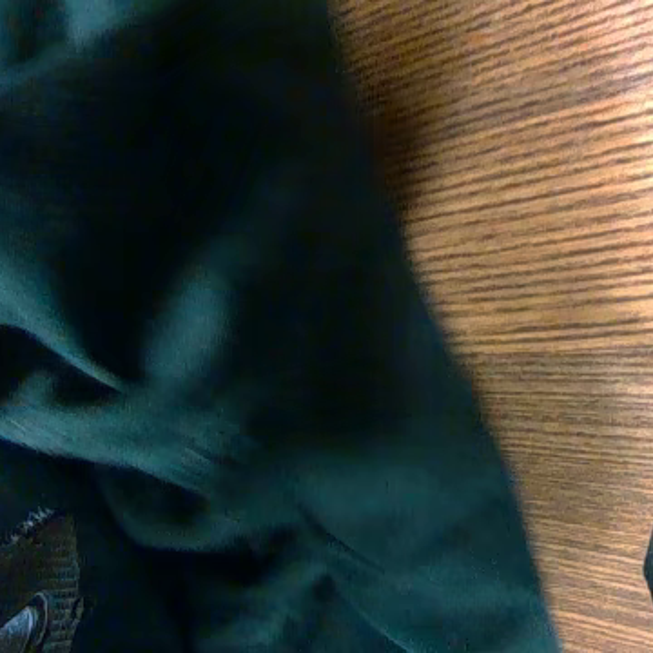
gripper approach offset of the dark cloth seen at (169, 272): 0.063 meters
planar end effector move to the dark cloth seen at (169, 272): left: 0.051 meters, up: 0.023 meters
